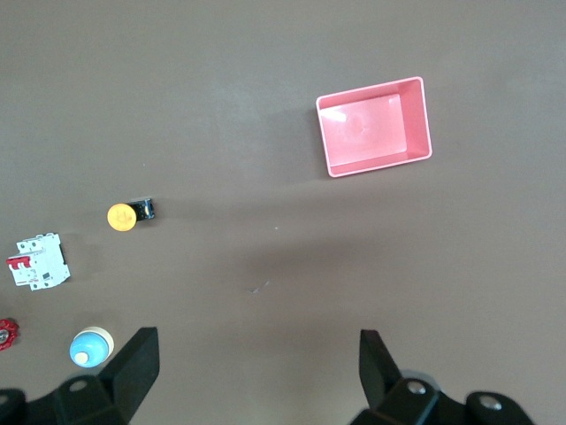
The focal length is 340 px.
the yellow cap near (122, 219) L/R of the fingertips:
left
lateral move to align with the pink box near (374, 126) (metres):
0.15 to the right
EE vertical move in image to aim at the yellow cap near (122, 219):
up
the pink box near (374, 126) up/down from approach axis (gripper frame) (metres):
0.15 up
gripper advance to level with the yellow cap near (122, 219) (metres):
0.31
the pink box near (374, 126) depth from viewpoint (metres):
0.53
